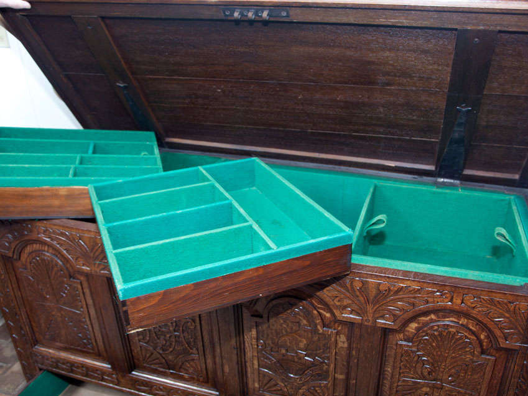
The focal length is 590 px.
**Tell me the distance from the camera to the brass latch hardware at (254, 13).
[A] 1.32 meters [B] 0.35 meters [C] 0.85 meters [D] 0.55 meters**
[A]

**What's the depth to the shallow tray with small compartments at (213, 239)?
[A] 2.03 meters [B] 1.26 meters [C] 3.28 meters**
[B]

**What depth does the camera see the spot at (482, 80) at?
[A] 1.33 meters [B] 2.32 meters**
[A]

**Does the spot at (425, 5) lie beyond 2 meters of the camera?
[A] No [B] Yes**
[A]

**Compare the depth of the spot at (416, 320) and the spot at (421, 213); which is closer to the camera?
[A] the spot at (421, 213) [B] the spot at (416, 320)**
[B]

